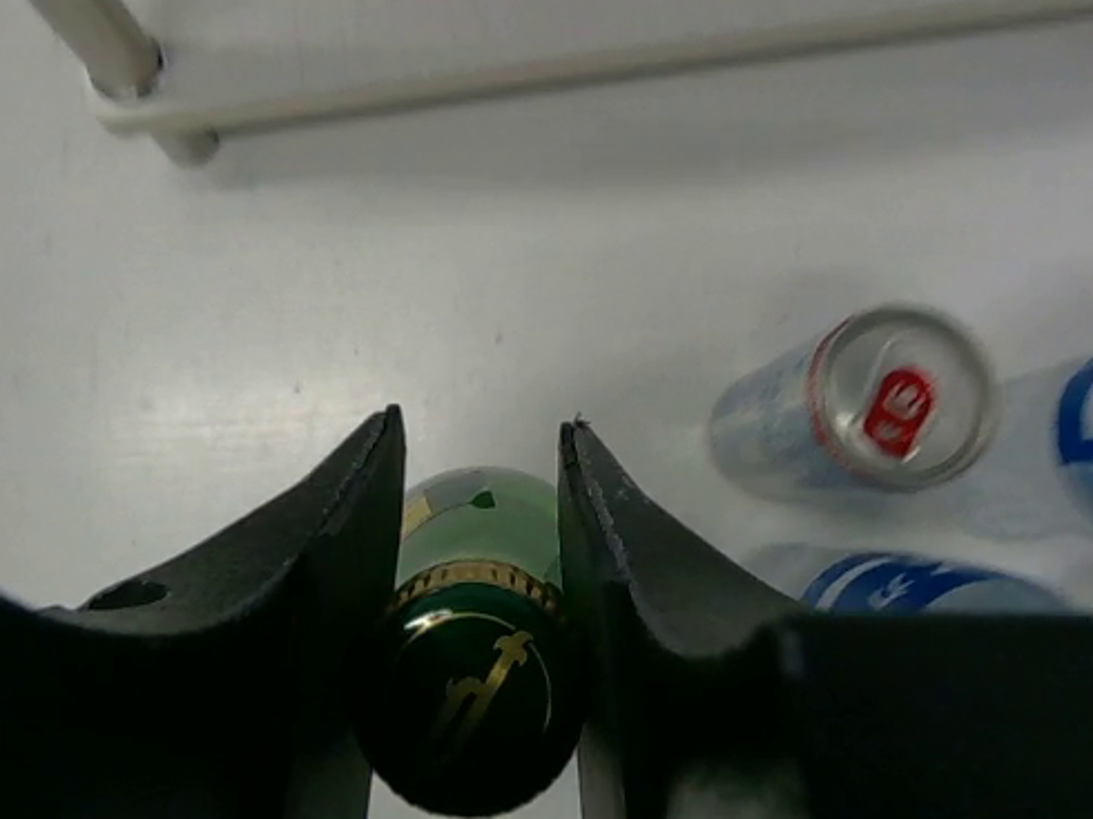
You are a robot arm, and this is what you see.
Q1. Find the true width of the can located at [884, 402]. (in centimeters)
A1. 4.6cm.

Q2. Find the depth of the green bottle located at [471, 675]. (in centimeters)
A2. 9.4cm.

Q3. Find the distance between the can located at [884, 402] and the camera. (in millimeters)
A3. 241mm.

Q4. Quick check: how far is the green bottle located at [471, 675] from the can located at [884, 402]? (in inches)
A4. 7.2in.

